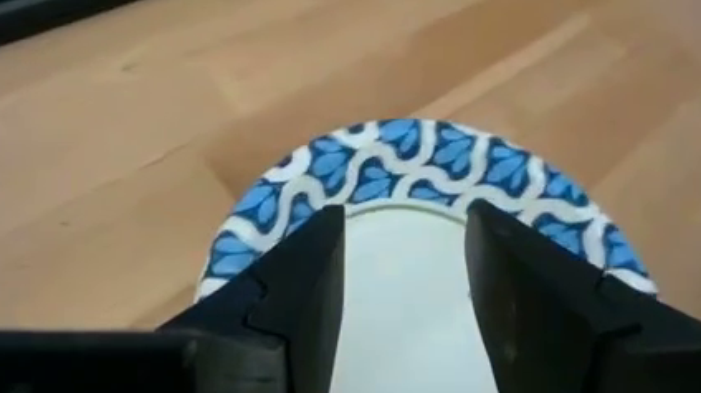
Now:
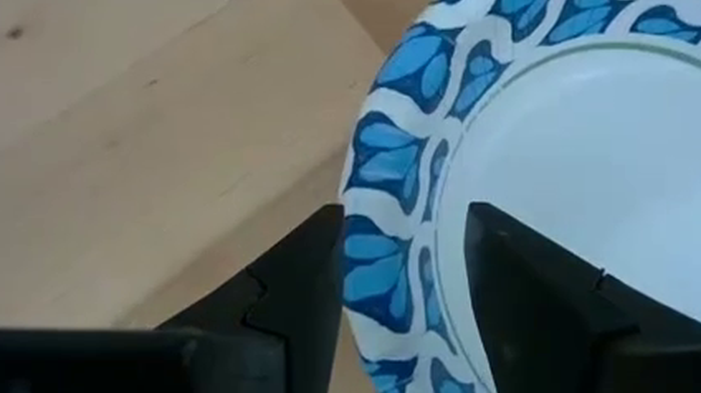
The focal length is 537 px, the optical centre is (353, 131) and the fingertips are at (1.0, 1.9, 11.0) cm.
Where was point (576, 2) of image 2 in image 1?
[366, 174]
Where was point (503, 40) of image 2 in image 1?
[317, 194]
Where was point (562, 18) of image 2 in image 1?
[359, 184]
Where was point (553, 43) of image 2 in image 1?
[356, 202]
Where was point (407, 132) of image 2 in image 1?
[247, 245]
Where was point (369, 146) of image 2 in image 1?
[220, 251]
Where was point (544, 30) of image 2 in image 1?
[348, 191]
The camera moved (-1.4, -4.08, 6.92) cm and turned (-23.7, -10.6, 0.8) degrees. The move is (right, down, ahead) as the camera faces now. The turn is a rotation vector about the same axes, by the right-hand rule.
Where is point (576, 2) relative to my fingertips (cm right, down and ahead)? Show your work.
Same point in image 1: (366, 174)
Lens distortion: small
Corrected for the turn = (366, 174) rotated by (23.7, 10.6, -0.8) degrees = (471, -58)
Disparity in x = 471 - 576 = -105 px
Pixels from centre = 471 - 353 = 118 px
Depth = (focal length * move right - pixels from centre * move ahead) / disparity = (537 * (-1.4) - 118 * 6.92) / (-105) = (-751.8 - 816.56) / (-105) = -1568.36 / (-105) = 14.9 cm
Right of the camera = (x - centre x) * depth / focal length = (576 - 353) * 14.9 / 537 = 6.2 cm
Down from the camera = (y - centre y) * depth / focal length = (2 - 131) * 14.9 / 537 = -3.6 cm
From the fingertips = (right, down, depth) - fingertips = (6.2, -3.6, 14.9) - (1.0, 1.9, 11.0) = (5.2, -5.5, 3.9) cm
Between the fingers? no
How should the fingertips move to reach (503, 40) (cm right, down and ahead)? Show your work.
Same point in image 1: (317, 194)
Lens distortion: small
Corrected for the turn = (317, 194) rotated by (23.7, 10.6, -0.8) degrees = (418, -34)
Disparity in x = 418 - 503 = -85 px
Pixels from centre = 418 - 353 = 65 px
Depth = (focal length * move right - pixels from centre * move ahead) / disparity = (537 * (-1.4) - 65 * 6.92) / (-85) = (-751.8 - 449.8) / (-85) = -1201.6 / (-85) = 14.1 cm
Right of the camera = (x - centre x) * depth / focal length = (503 - 353) * 14.1 / 537 = 3.9 cm
Down from the camera = (y - centre y) * depth / focal length = (40 - 131) * 14.1 / 537 = -2.4 cm
From the fingertips = (right, down, depth) - fingertips = (3.9, -2.4, 14.1) - (1.0, 1.9, 11.0) = (2.9, -4.3, 3.1) cm
Between the fingers? no
